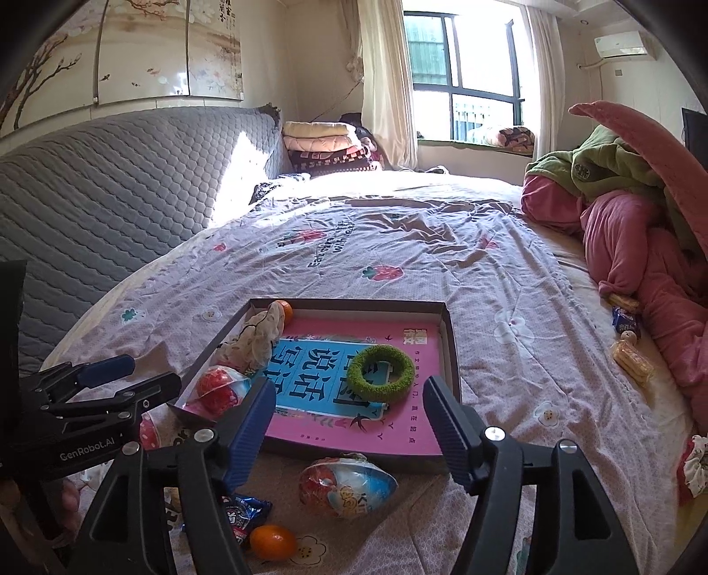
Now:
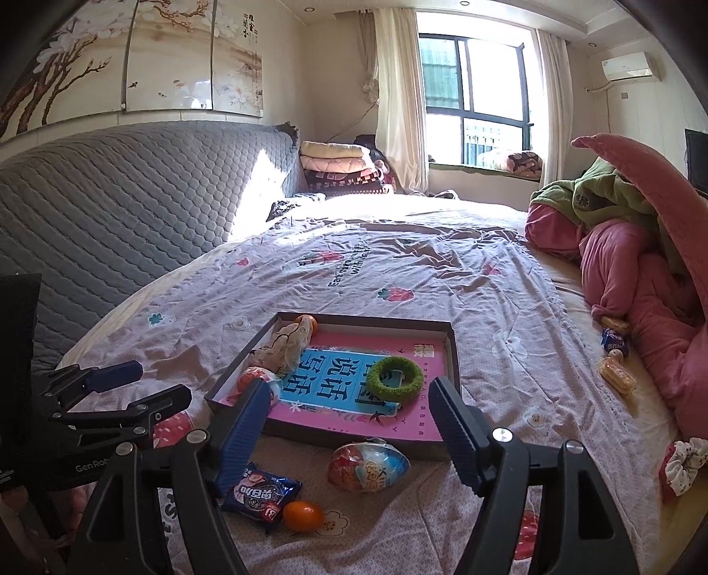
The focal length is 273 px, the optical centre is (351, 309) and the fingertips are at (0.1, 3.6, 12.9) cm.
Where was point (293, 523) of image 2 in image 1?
[261, 552]
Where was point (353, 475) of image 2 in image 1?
[325, 502]
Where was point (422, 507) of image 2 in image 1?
[414, 532]
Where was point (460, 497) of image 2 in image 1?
[461, 521]
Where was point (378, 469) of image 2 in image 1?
[355, 496]
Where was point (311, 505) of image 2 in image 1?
[282, 531]
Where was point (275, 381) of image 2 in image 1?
[239, 381]
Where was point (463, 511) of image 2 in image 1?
[463, 537]
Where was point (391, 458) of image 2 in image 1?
[373, 479]
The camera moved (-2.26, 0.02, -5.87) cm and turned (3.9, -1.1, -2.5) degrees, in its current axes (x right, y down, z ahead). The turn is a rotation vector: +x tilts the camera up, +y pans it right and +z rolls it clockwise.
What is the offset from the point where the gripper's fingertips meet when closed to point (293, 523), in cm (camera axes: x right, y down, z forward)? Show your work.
Same point in image 1: (261, 552)
Lens distortion: too large to triangulate
Depth ≈ 18.2 cm
Right of the camera ≈ -5.2 cm
Down from the camera ≈ 19.0 cm
Offset = (right, down, depth) - fingertips = (-5.2, 19.0, 18.2) - (0.1, 3.6, 12.9) = (-5.3, 15.4, 5.3) cm
Between the fingers? no
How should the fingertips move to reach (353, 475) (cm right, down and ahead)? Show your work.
Same point in image 1: (325, 502)
Lens distortion: too large to triangulate
Depth ≈ 20.4 cm
Right of the camera ≈ 0.2 cm
Down from the camera ≈ 14.3 cm
Offset = (right, down, depth) - fingertips = (0.2, 14.3, 20.4) - (0.1, 3.6, 12.9) = (0.1, 10.7, 7.5) cm
Between the fingers? no
